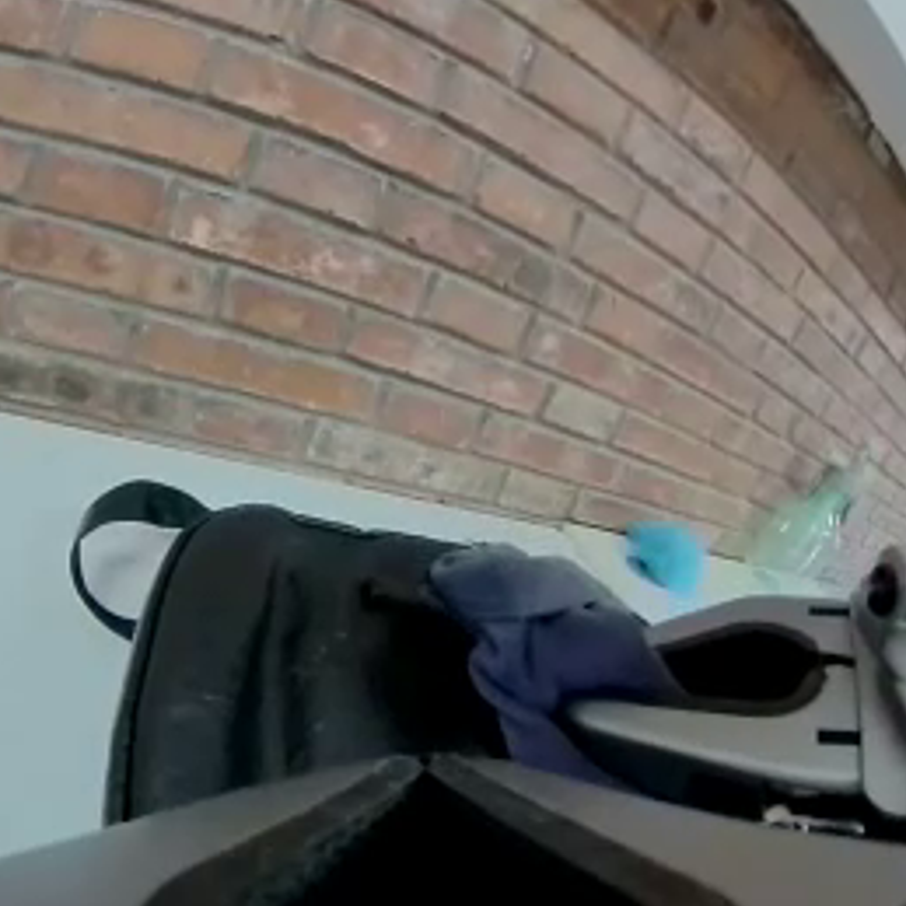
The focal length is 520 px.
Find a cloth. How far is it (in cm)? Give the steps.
Pixel: (550, 634)
Opposite edges: (483, 694), (639, 616)
Size in pixels = √((639 − 483)² + (694 − 616)²) = 174 px
Real size ≈ 6.4 cm
Distance from the camera = focal length × real size ÷ size in pixels = 520 × 6.4 ÷ 174 = 19.1 cm
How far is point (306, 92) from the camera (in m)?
0.359
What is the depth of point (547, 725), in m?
0.181
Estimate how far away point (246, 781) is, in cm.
14.3
